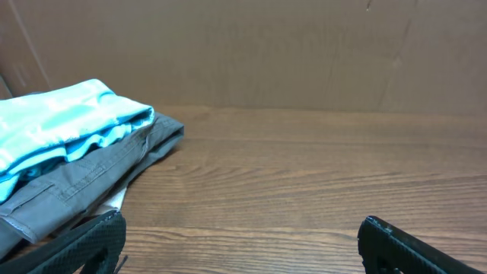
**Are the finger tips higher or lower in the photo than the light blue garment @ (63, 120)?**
lower

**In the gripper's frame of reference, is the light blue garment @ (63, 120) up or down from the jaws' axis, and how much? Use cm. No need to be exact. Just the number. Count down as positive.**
5

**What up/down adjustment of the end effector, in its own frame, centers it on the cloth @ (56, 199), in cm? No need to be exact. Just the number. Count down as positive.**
9

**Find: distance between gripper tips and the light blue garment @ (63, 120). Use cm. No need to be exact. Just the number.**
33

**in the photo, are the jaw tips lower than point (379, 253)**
no

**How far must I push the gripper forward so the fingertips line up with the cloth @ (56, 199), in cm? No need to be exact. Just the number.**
12

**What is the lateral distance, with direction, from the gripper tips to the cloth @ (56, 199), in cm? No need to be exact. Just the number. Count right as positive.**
-19

